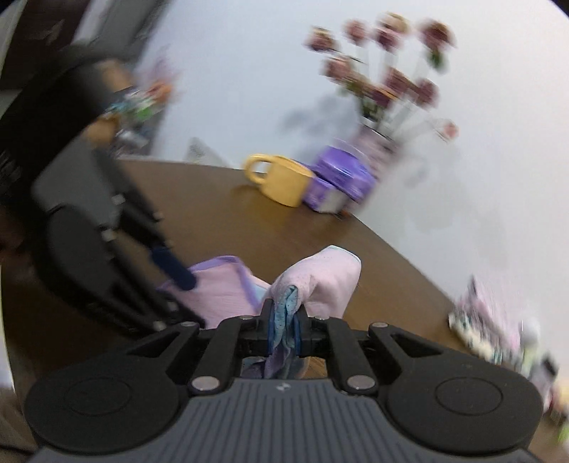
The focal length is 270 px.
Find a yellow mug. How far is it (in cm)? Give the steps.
Location: (287, 179)
Edges: (245, 162), (305, 190)
Size in pixels = √((305 − 245)² + (190 − 162)²) = 66 px
Actual size ≈ 13.7 cm
Depth = focal length × actual size ÷ size in pixels = 270 × 13.7 ÷ 66 = 56.0 cm
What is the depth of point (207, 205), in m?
0.393
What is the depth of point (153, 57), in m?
1.633
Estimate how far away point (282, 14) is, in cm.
89.1
